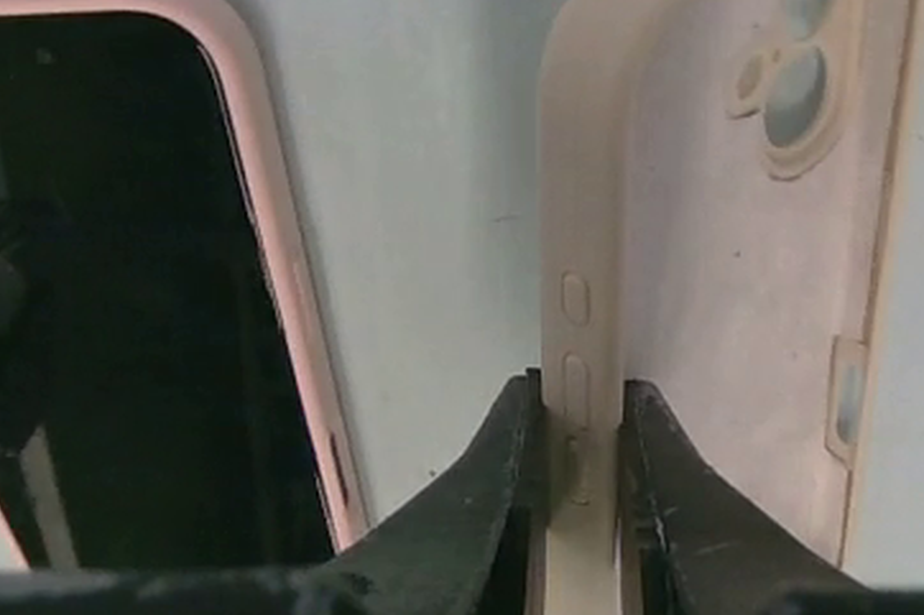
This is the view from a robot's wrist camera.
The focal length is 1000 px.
> Turning the photo upside down by flipping it top to bottom, on which side would the beige case @ x=726, y=67 appear, left or right? Format: JSON
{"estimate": "right"}
> If the pink-cased phone @ x=177, y=1 were reflected across the gripper in the camera view, which side of the gripper would it end up on, right or left? Format: JSON
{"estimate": "right"}
